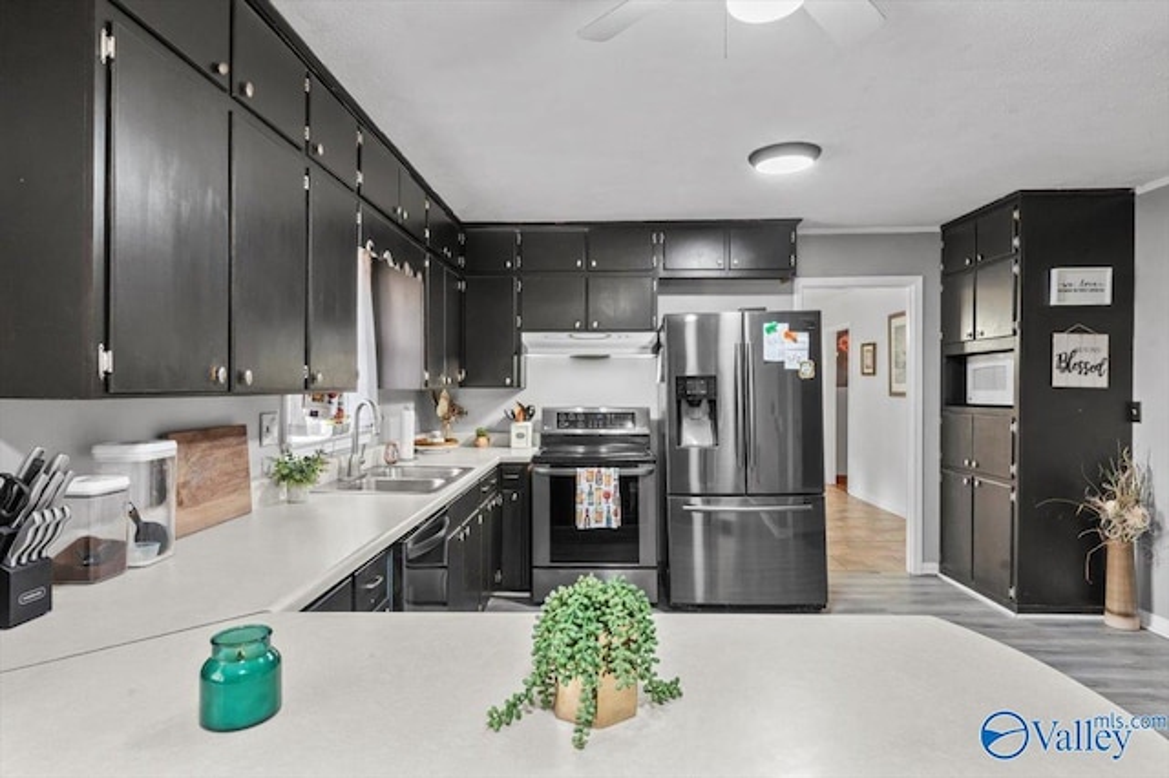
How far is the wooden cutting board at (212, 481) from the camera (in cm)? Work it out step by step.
Edge pixels: (203, 427), (217, 525)
Actual size ≈ 31.1 cm
Size in pixels = √((217 - 203)² + (525 - 427)²) = 99 px
Focal length ≈ 630 px
Distance from the camera = focal length · actual size / size in pixels = 630 · 31.1 / 99 = 197.9 cm
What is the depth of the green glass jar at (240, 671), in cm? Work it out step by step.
Edge pixels: (239, 625), (239, 730)
Actual size ≈ 12.9 cm
Size in pixels = 730 - 625 = 105 px
Distance from the camera = focal length · actual size / size in pixels = 630 · 12.9 / 105 = 77.4 cm
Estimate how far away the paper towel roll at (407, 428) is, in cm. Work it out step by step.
Edge pixels: (408, 403), (406, 460)
Actual size ≈ 32.8 cm
Size in pixels = √((408 - 406)² + (460 - 403)²) = 57 px
Distance from the camera = focal length · actual size / size in pixels = 630 · 32.8 / 57 = 362.5 cm
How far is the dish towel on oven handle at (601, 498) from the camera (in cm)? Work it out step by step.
Edge pixels: (598, 467), (598, 529)
Actual size ≈ 36.0 cm
Size in pixels = 529 - 467 = 62 px
Distance from the camera = focal length · actual size / size in pixels = 630 · 36.0 / 62 = 365.8 cm
